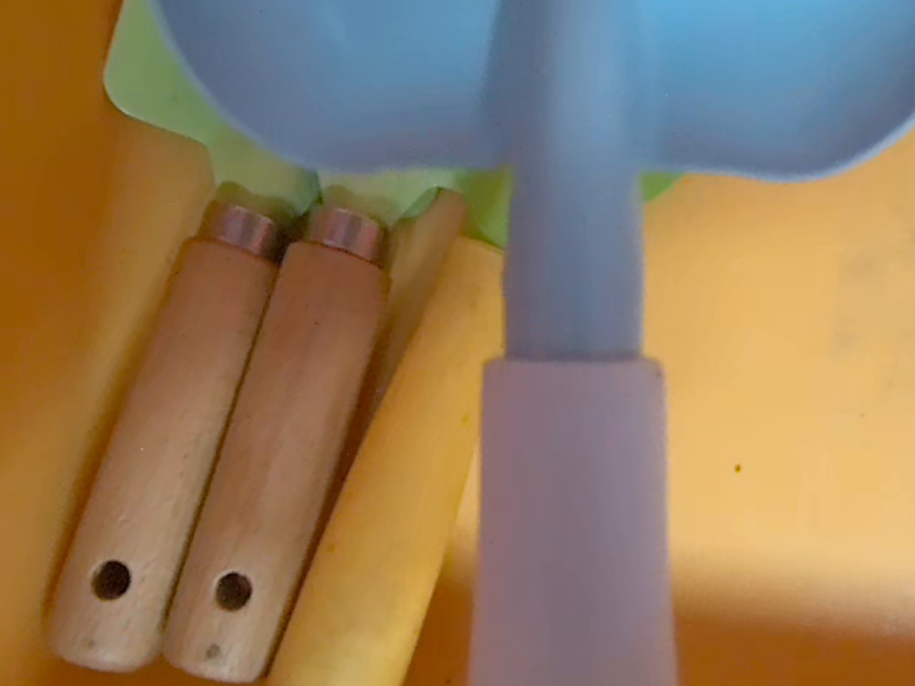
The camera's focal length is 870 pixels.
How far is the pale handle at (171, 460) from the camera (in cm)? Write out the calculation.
Physical size ≈ 1.9 cm
Endpoints: (109, 440), (209, 472)
Size in pixels = sqrt((209 - 109)^2 + (472 - 440)^2) = 105 px
Distance from the camera = focal length * physical size / size in pixels = 870 * 1.9 / 105 = 15.7 cm
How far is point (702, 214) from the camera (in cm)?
18.6
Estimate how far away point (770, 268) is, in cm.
18.5
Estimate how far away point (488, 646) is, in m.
0.078
